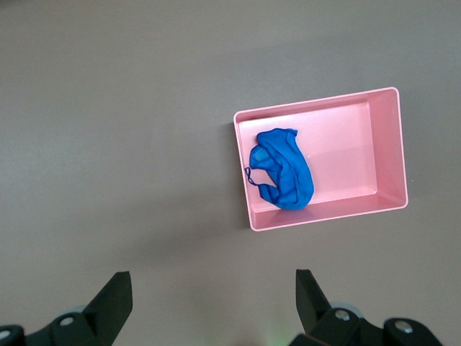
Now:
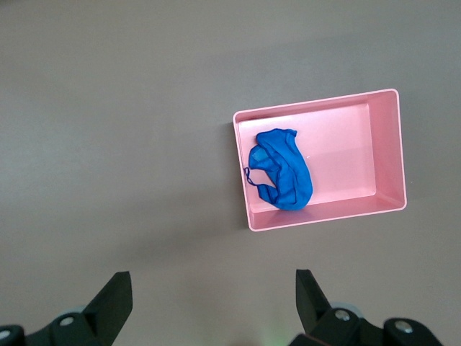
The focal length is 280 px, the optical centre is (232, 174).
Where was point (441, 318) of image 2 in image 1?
[443, 316]
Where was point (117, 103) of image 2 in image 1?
[117, 104]
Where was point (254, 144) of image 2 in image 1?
[255, 144]
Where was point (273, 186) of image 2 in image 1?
[274, 185]
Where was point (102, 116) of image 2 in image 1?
[103, 117]
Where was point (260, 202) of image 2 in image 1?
[261, 202]
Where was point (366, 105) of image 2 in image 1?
[367, 104]
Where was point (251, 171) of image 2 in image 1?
[252, 171]
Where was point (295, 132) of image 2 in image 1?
[296, 131]
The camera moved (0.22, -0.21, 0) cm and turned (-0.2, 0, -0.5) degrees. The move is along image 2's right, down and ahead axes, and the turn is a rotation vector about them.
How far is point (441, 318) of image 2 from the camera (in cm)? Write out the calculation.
Match in image 1: (443, 316)
Lens distortion: small
Without the rotation = (443, 316) rotated by (0.2, 0, 0.5) degrees = (441, 317)
Disparity in y = 317 - 318 = -1 px, too small to triangulate
Estimated depth ≈ 69.2 cm
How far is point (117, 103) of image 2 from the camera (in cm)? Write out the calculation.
Match in image 1: (117, 104)
Lens distortion: small
Without the rotation = (117, 104) rotated by (0.2, 0, 0.5) degrees = (118, 102)
Disparity in x = 118 - 117 = 1 px, too small to triangulate
Estimated depth ≈ 63.1 cm
